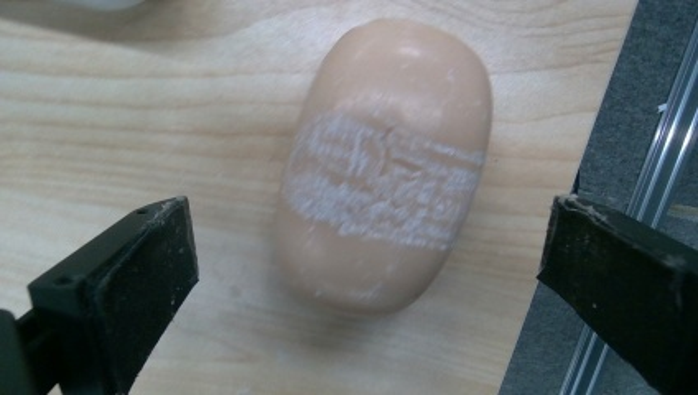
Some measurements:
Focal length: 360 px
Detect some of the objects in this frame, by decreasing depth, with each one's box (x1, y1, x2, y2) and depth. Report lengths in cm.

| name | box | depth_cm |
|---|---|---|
| clear plastic tube | [560, 23, 698, 395] | 77.3 |
| beige soap bar | [275, 20, 492, 314] | 9.8 |

